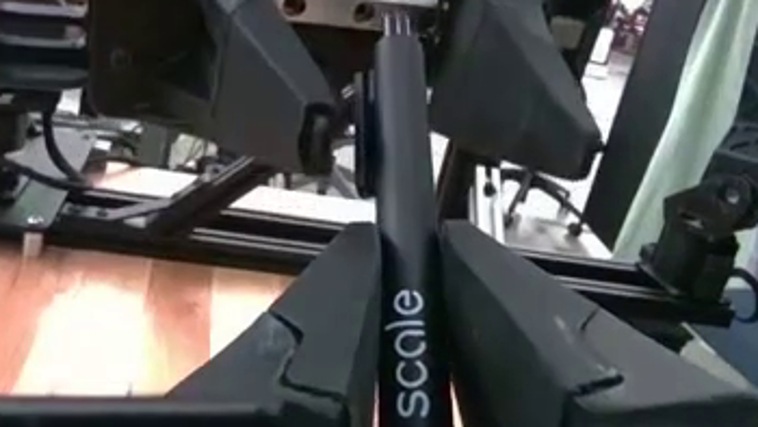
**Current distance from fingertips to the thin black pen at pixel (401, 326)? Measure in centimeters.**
Approximately 1.9 centimeters

